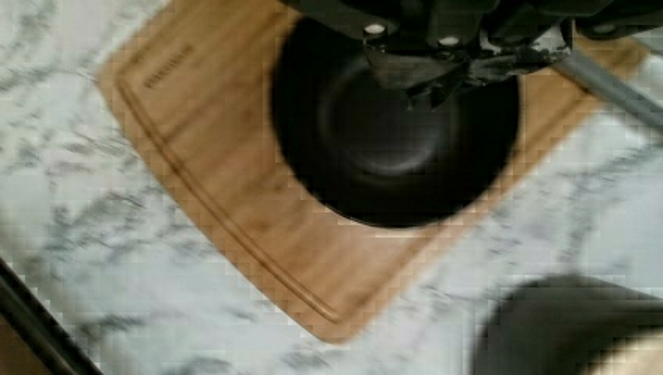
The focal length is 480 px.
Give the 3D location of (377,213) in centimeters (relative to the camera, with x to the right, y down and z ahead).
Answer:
(2.7, 2.1, 33.4)

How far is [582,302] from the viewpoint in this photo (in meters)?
0.32

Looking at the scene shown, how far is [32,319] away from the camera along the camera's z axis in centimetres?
31.9

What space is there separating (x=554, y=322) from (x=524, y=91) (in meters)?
0.18

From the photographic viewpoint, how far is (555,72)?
1.276ft

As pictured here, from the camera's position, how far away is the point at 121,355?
401mm

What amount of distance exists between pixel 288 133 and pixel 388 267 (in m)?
0.13

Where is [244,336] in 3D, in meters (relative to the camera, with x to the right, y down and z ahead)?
(-0.077, 0.127, 0.397)

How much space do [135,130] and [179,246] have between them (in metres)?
0.10

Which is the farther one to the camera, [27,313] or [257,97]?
[257,97]

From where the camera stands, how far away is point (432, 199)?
34.6 centimetres

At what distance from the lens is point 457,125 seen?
373 mm

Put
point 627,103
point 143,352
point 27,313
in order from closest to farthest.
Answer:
point 27,313 → point 627,103 → point 143,352

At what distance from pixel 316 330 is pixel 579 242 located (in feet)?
0.74

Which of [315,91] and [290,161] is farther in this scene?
[315,91]

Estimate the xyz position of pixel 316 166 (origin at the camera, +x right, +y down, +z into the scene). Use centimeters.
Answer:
(-1.6, -1.2, 35.3)

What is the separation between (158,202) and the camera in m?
0.41

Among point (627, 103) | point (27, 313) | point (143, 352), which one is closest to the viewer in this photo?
point (27, 313)

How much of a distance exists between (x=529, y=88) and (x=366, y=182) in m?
0.15

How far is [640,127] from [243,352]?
1.232 feet

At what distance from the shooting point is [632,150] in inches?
15.69

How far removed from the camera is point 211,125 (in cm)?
38.9

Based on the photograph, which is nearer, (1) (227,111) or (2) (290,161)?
(2) (290,161)
